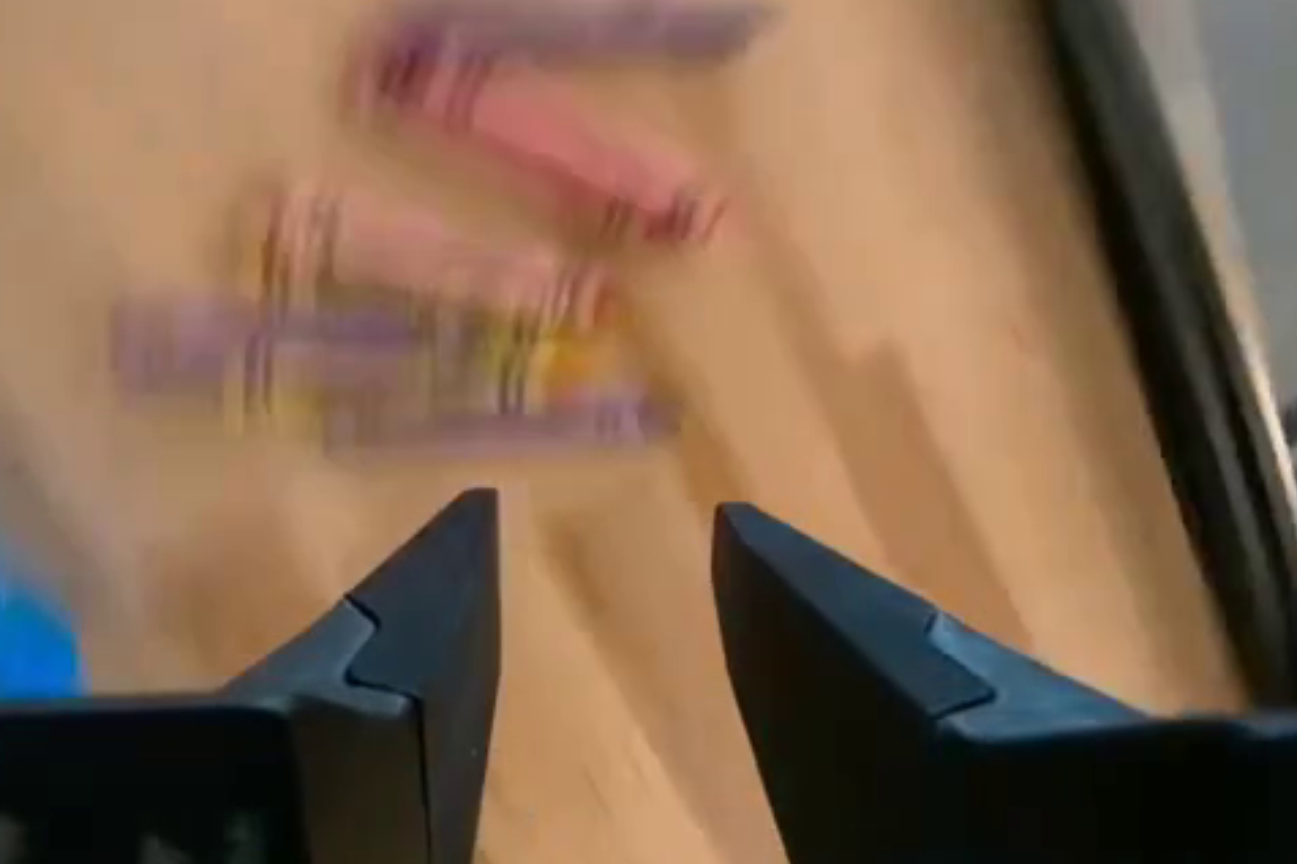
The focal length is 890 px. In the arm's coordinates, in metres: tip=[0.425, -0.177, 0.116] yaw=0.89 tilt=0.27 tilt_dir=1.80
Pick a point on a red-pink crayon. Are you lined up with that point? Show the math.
Red-pink crayon: pixel (483, 96)
Going straight down, the gripper lands at: (506, 390)
Error right in the picture ≈ -0.006 m
Error up in the picture ≈ 0.071 m
Picture right, in the arm's axes = (cos(yaw), sin(yaw)) = (cos(0.89), sin(0.89)) = (0.629, 0.777)
Picture up, in the arm's axes = (-sin(yaw), cos(yaw)) = (-0.777, 0.629)
Move = error right · picture right + error up · picture up = -0.006 · (0.629, 0.777) + 0.071 · (-0.777, 0.629) = (-0.059, 0.040) m
Goal = tip + move = (0.425, -0.177) + (-0.059, 0.040) = (0.366, -0.137) m
Distance to move = √((-0.059)² + 0.040²) = 0.071 m
Lined up (within 0.02 m)? 0.071 ≥ 0.02, so no
